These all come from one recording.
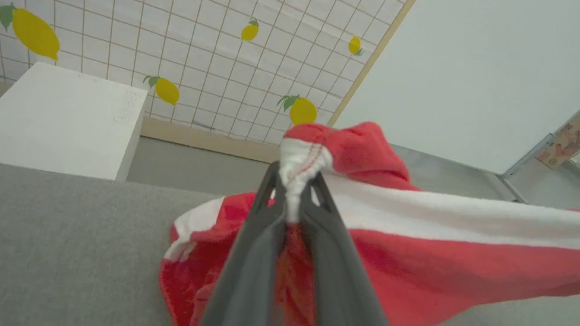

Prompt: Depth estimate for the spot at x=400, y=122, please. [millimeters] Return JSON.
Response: {"value_mm": 1060}

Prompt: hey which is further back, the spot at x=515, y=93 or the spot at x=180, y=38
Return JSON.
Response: {"value": "spot at x=515, y=93"}

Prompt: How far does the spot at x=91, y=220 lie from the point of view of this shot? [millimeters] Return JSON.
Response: {"value_mm": 184}

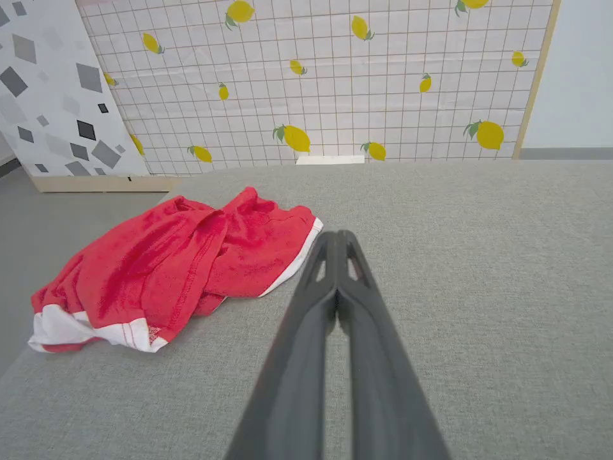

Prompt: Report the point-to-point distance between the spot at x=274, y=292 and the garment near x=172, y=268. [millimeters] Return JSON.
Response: {"value_mm": 91}

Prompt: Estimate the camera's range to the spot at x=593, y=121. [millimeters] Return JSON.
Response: {"value_mm": 927}

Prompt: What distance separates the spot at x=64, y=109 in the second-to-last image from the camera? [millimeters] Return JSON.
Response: {"value_mm": 498}

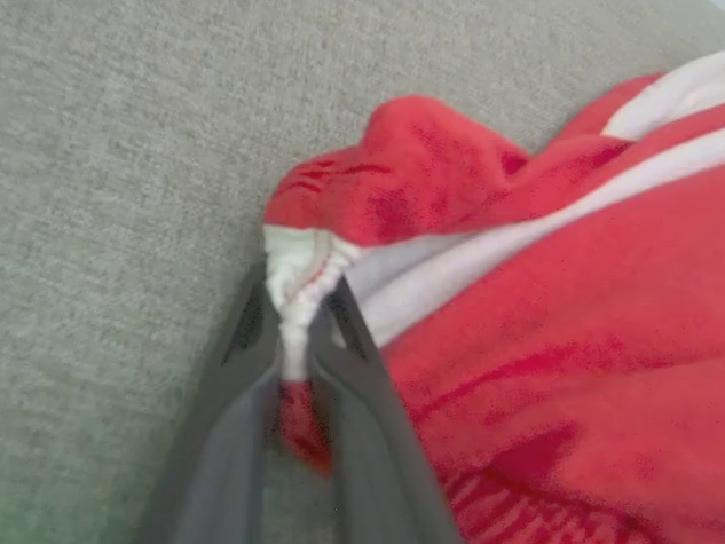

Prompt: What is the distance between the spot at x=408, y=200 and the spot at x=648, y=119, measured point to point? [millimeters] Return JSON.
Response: {"value_mm": 105}

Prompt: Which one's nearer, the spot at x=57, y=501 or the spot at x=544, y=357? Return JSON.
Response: {"value": "spot at x=57, y=501"}

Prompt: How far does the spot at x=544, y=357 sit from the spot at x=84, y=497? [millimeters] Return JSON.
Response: {"value_mm": 87}

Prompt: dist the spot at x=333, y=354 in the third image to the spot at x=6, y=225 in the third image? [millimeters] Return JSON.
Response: {"value_mm": 52}

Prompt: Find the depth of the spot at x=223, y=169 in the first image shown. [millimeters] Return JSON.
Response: {"value_mm": 775}

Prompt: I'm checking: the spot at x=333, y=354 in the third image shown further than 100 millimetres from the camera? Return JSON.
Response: {"value": false}

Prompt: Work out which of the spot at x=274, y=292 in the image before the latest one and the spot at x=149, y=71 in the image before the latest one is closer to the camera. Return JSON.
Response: {"value": "spot at x=274, y=292 in the image before the latest one"}

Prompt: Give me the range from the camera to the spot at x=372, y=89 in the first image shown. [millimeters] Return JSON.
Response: {"value_mm": 928}

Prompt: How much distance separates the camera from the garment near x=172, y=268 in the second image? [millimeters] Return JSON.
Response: {"value_mm": 274}

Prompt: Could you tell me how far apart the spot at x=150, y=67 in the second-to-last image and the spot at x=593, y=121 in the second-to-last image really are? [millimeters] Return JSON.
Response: {"value_mm": 1409}

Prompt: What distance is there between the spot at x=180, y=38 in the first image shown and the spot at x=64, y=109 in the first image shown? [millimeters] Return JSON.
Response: {"value_mm": 254}

